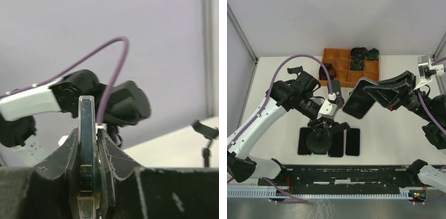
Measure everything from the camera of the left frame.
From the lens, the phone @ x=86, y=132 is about 12.2 centimeters away.
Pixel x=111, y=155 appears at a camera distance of 9.1 centimeters.
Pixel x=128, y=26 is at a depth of 77.5 centimeters.
